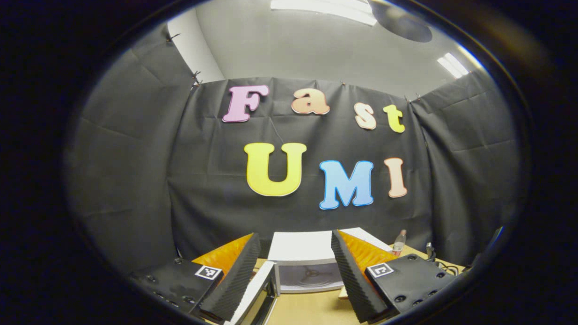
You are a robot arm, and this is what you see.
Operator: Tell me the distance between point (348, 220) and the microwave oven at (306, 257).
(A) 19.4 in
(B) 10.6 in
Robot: (A)
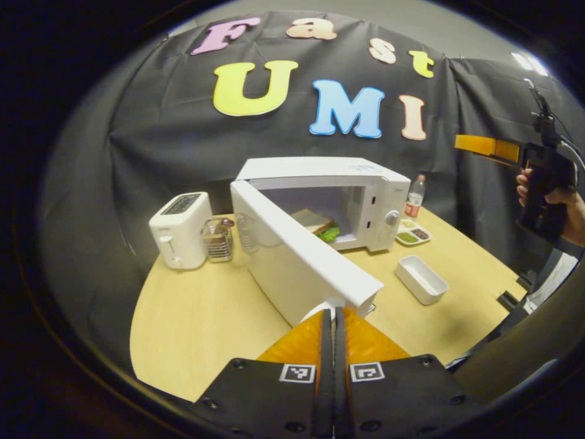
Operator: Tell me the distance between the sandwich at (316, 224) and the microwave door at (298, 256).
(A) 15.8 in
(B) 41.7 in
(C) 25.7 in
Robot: (A)
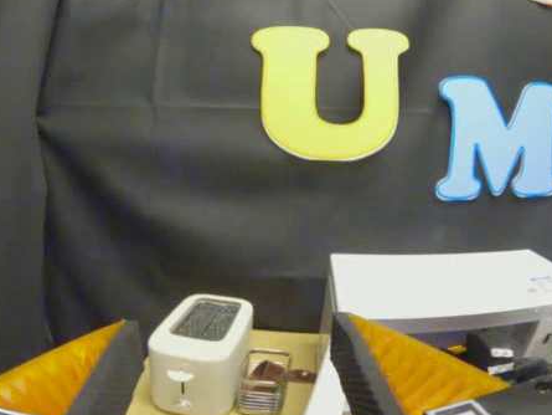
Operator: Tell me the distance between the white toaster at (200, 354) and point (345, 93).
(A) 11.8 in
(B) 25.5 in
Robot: (B)
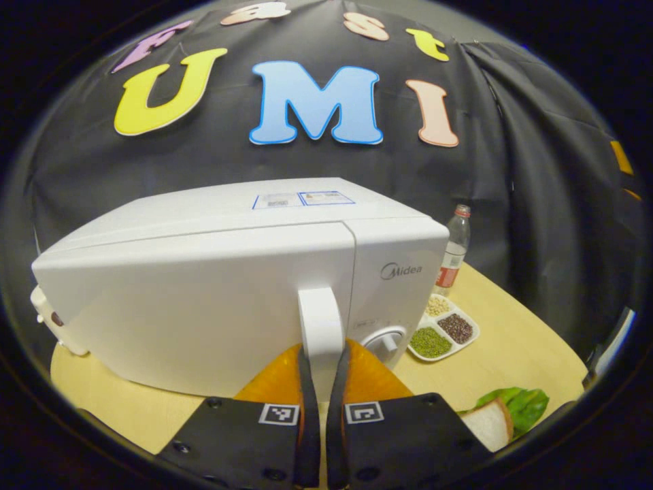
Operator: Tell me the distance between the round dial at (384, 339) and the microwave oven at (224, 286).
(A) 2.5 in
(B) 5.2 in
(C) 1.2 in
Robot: (B)
